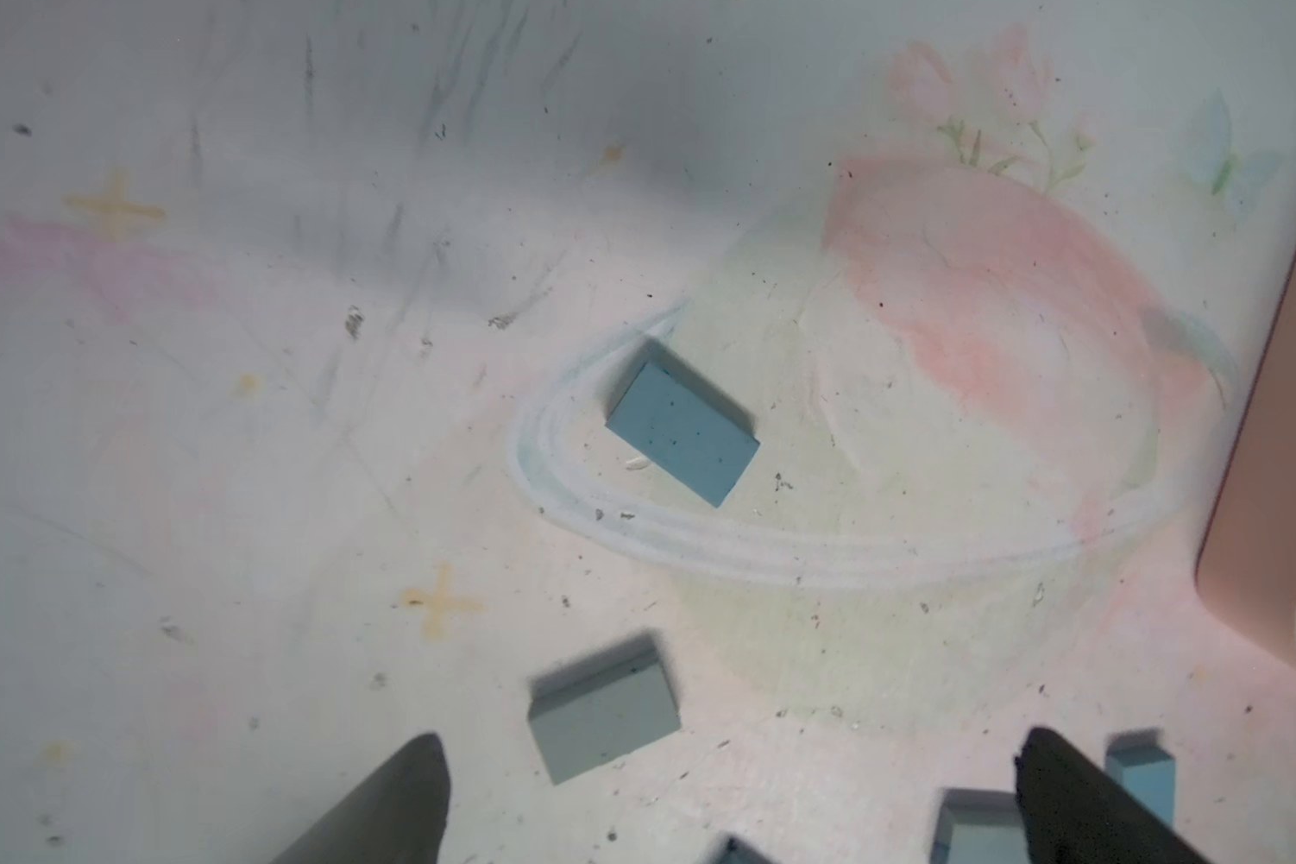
Q1. What's the actual width across the grey-blue eraser located at (609, 713)?
A1. 2.7 centimetres.

Q2. Tell me how long the blue eraser located at (667, 422) is, end to end.
A2. 4.5 centimetres.

Q3. how long is the thing, the grey-blue eraser located at (609, 713)
A3. 4.5 centimetres.

Q4. the blue eraser located at (667, 422) how wide
A4. 2.5 centimetres.

Q5. Tell me: the blue-grey eraser located at (978, 857) or the blue eraser located at (667, 422), which is nearer the camera?
A5. The blue eraser.

